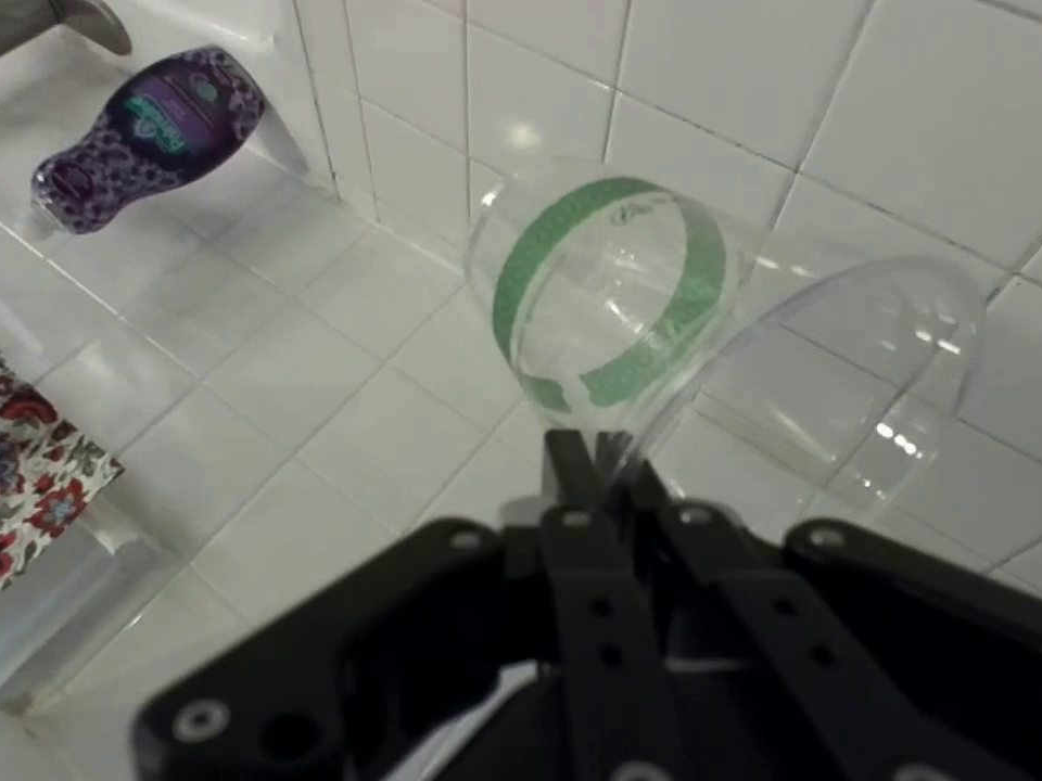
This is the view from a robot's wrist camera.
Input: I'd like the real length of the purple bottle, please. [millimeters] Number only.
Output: 223
